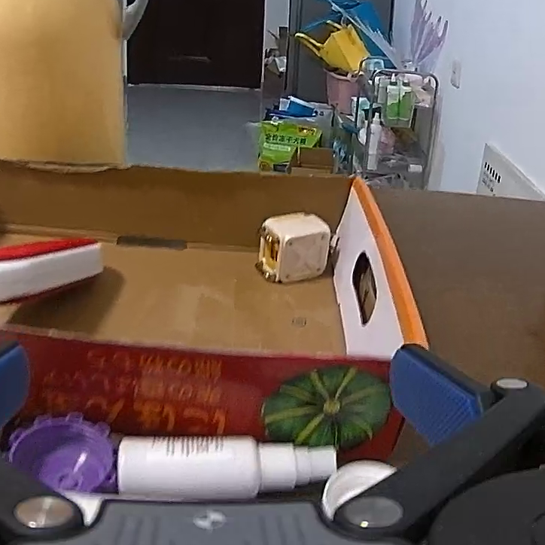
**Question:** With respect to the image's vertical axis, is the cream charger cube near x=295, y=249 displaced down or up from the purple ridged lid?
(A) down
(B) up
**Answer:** (B) up

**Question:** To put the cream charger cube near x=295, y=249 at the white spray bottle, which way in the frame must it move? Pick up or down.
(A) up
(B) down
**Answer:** (B) down

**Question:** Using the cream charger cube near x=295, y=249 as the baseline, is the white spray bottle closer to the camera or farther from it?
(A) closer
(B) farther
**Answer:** (A) closer

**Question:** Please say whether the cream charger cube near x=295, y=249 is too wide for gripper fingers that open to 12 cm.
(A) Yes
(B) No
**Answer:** (B) No

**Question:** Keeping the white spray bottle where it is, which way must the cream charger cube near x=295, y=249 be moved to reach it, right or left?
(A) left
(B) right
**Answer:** (A) left

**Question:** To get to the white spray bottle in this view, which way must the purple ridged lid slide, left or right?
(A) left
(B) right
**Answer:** (B) right

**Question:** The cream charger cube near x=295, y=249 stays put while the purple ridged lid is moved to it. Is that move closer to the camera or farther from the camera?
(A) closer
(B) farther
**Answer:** (B) farther

